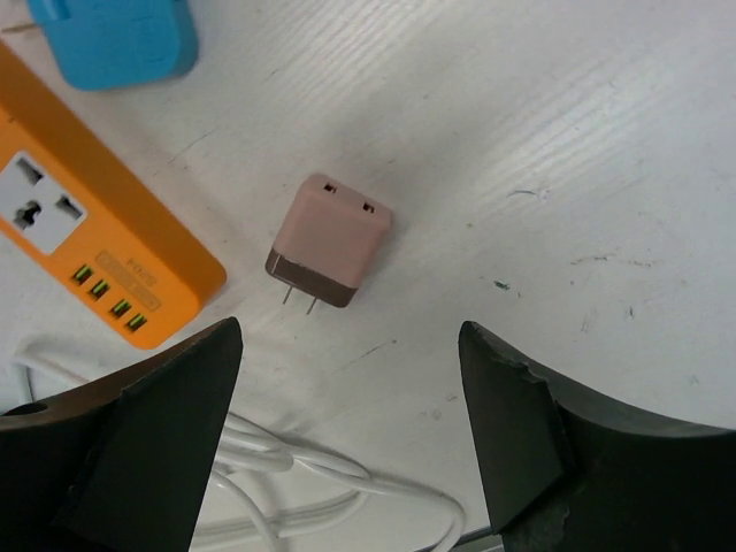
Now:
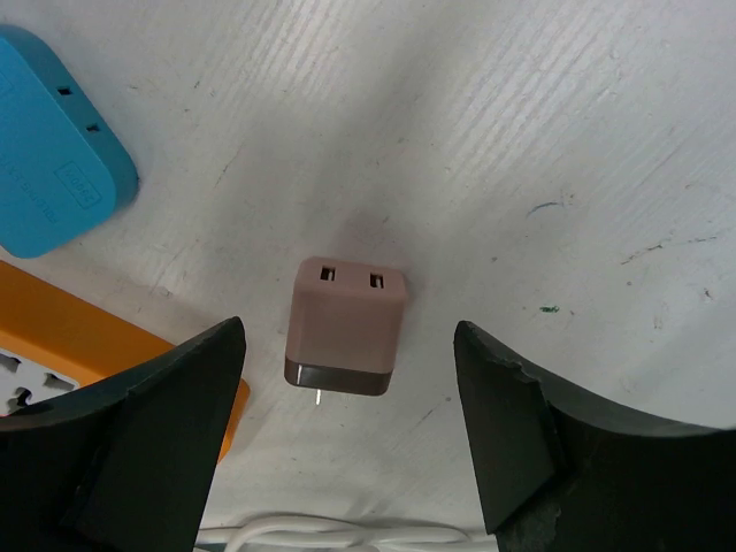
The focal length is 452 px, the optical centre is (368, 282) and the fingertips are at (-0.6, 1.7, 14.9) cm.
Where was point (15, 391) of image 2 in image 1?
[27, 203]
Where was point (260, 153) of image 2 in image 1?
[308, 69]
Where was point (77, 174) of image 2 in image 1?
[151, 29]
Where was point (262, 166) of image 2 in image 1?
[305, 81]
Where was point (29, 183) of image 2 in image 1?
[106, 23]
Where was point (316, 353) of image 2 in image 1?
[300, 250]
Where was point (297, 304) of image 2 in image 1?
[296, 203]
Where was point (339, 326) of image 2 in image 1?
[327, 233]
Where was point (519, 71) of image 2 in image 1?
[536, 71]
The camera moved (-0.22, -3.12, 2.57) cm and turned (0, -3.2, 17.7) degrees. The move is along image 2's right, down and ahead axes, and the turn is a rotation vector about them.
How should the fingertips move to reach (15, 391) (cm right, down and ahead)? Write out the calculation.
Match in image 1: (27, 203)
Lens distortion: small
Without the rotation = (27, 203) rotated by (0, 3.2, -17.7) degrees = (57, 306)
Disparity in y = 306 - 391 = -85 px
Pixels from centre = 306 - 282 = 24 px
Depth = (focal length × move down - pixels from centre × move ahead) / disparity = (452 × (-3.12) - 24 × 2.57) / (-85) = (-1410.24 - 61.68) / (-85) = -1471.92 / (-85) = 17.3 cm
Right of the camera ≈ -13.7 cm
Down from the camera ≈ 4.2 cm
From the fingertips = (right, down, depth) - fingertips = (-13.7, 4.2, 17.3) - (-0.6, 1.7, 14.9) = (-13.1, 2.5, 2.4) cm
Between the fingers? no
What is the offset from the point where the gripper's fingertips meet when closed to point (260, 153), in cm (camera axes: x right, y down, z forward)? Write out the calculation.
Match in image 1: (308, 69)
Lens distortion: small
Without the rotation = (308, 69) rotated by (0, 3.2, -17.7) degrees = (272, 95)
Disparity in y = 95 - 153 = -58 px
Pixels from centre = 95 - 282 = -187 px
Depth = (focal length × move down - pixels from centre × move ahead) / disparity = (452 × (-3.12) - (-187) × 2.57) / (-58) = (-1410.24 - (-480.59)) / (-58) = -929.65 / (-58) = 16.0 cm
Right of the camera = (x - centre x) × depth / focal length = (260 - 368) × 16.0 / 452 = -3.8 cm
Down from the camera = (y - centre y) × depth / focal length = (153 - 282) × 16.0 / 452 = -4.6 cm
From the fingertips = (right, down, depth) - fingertips = (-3.8, -4.6, 16.0) - (-0.6, 1.7, 14.9) = (-3.2, -6.3, 1.1) cm
Between the fingers? no
